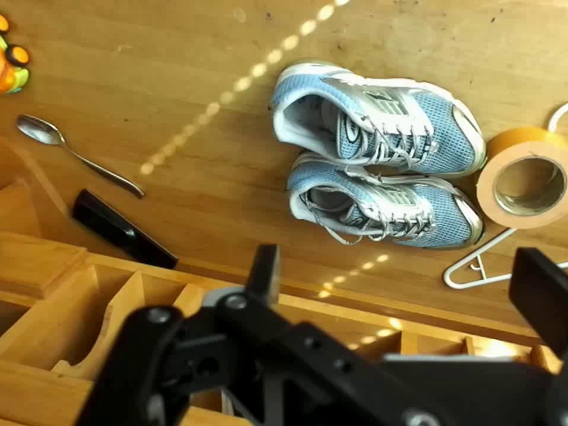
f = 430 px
From this vantage point, how far off is the spot at 207,83 in centimeters? Digits only. 58.2
Quick one: depth of the orange tape roll located at 529,183 in centimeters? Digits only. 54.3
Please tell me the depth of the spot at 336,397 as seen from the camera. Measure in centimeters. Digits only. 7.6
Need depth of the spot at 31,225 from the camera. Measure in centimeters. Digits only. 76.7
